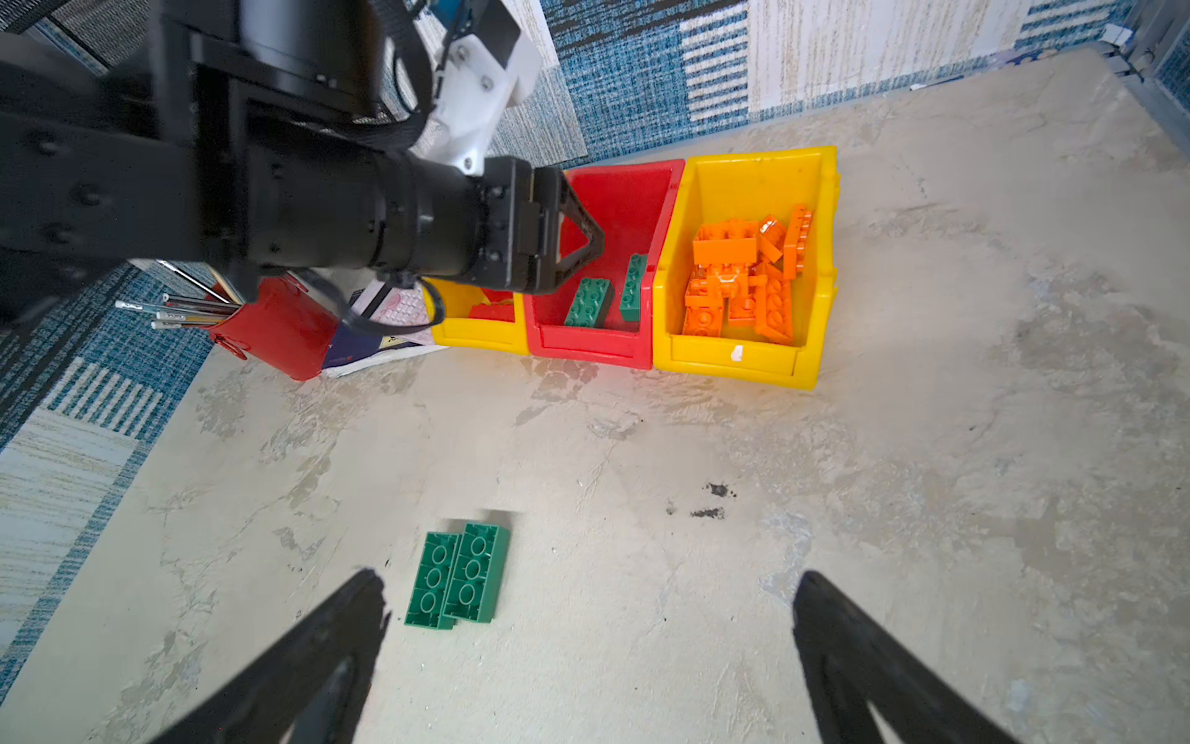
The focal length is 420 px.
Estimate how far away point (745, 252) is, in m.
0.323
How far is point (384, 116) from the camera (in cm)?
18.4
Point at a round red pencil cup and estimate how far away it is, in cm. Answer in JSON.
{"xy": [282, 329], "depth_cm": 48.2}
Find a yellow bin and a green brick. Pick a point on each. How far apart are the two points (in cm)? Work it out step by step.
Yellow bin: pixel (733, 187), depth ≈ 37.7 cm
Green brick: pixel (477, 575), depth ≈ 32.6 cm
Difference across the image ≈ 37.3 cm
Depth difference = 37.7 − 32.6 = 5.1 cm
Distance = √(difference across the image² + depth difference²) = √(37.3² + 5.1²) = 37.6 cm
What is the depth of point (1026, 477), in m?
0.259
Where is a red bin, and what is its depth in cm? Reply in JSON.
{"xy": [625, 194], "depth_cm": 42.5}
